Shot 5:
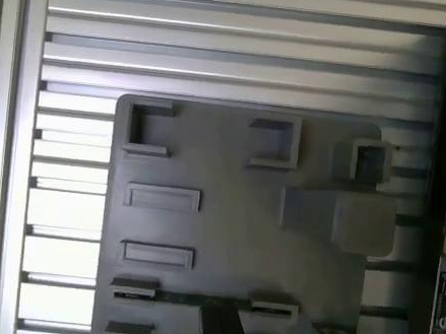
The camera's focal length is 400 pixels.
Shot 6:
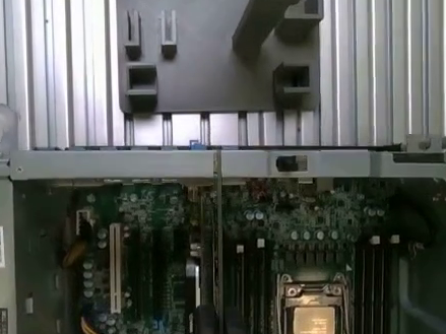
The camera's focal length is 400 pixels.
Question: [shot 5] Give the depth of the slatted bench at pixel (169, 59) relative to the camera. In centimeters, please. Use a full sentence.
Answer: The scene depth at the slatted bench at pixel (169, 59) is 33.4 cm.

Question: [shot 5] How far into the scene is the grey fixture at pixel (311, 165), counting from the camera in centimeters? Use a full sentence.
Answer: The grey fixture at pixel (311, 165) lies at roughly 32.9 cm from the camera.

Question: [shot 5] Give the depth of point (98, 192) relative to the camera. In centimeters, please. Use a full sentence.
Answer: The distance between the lens and point (98, 192) is 32.3 cm.

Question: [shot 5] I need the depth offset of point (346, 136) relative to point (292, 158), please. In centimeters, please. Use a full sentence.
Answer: The depth of point (346, 136) exceeds that of point (292, 158) by 4.4 cm.

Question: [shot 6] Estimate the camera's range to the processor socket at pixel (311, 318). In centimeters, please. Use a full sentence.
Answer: The processor socket at pixel (311, 318) lies at roughly 40.0 cm from the camera.

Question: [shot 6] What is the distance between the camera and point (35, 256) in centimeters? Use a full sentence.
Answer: Looking through the camera, point (35, 256) is about 27.2 cm away.

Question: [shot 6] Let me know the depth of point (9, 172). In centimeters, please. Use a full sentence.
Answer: Point (9, 172) has a depth from the camera of 23.1 cm.

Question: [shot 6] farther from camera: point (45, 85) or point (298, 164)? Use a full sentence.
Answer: As for point (45, 85) and point (298, 164), the farther away is point (45, 85).

